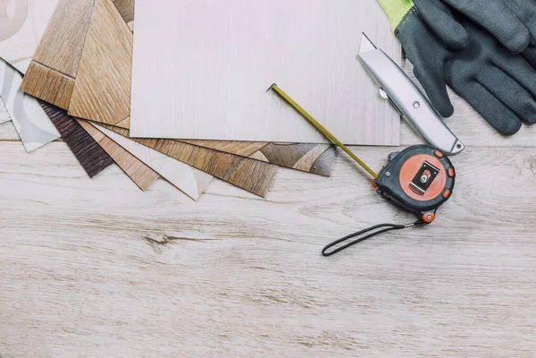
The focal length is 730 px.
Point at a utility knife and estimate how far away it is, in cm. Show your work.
Pixel: (407, 98)
Endpoints: (361, 37), (455, 153)
Size in the image = √((455 - 361)² + (153 - 37)²) = 149 px
Physical size ≈ 17.4 cm
Distance = focal length × physical size / size in the image = 730 × 17.4 / 149 = 85.2 cm
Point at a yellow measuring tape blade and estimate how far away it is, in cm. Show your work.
Pixel: (322, 128)
Endpoints: (272, 85), (377, 176)
Size in the image = √((377 - 272)² + (176 - 85)²) = 139 px
Physical size ≈ 16.3 cm
Distance = focal length × physical size / size in the image = 730 × 16.3 / 139 = 85.6 cm
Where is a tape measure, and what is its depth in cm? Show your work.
Pixel: (397, 181)
Endpoints: (268, 89), (443, 202)
Size in the image = √((443 - 268)² + (202 - 89)²) = 208 px
Physical size ≈ 24.0 cm
Distance = focal length × physical size / size in the image = 730 × 24.0 / 208 = 84.2 cm
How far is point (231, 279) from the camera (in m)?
0.873
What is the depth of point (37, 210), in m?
0.886
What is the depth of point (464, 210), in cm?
86.6
